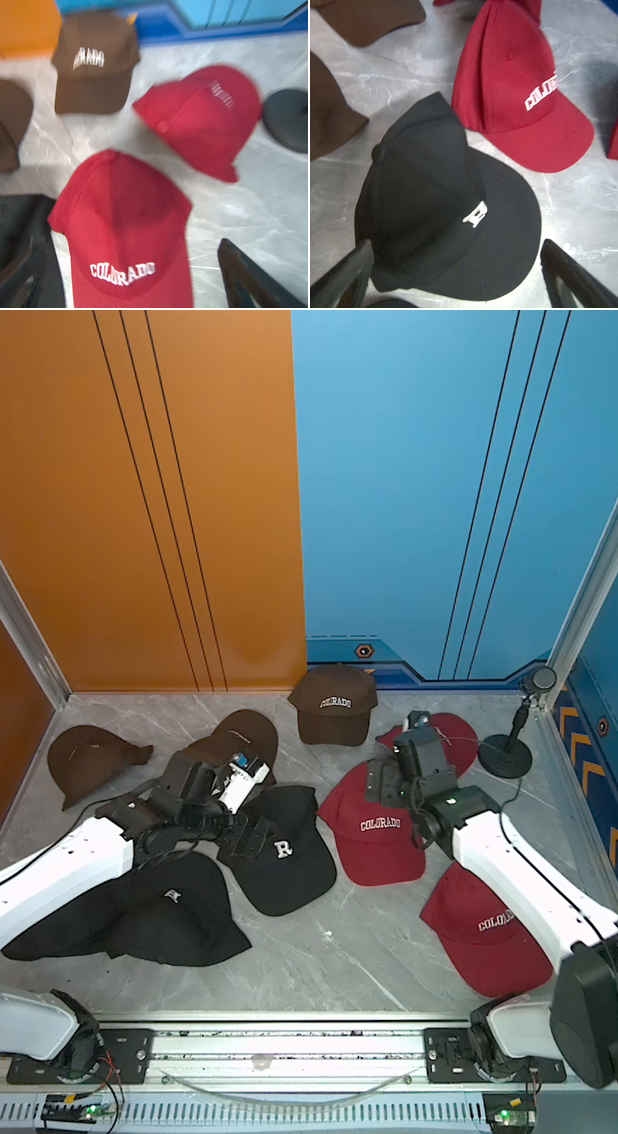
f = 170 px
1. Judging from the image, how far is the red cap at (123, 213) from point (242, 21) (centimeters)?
46.4 cm.
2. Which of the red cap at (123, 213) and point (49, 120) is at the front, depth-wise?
The red cap at (123, 213).
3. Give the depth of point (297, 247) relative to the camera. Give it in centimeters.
26.3 cm.
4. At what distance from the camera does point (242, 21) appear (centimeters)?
40.9 cm.
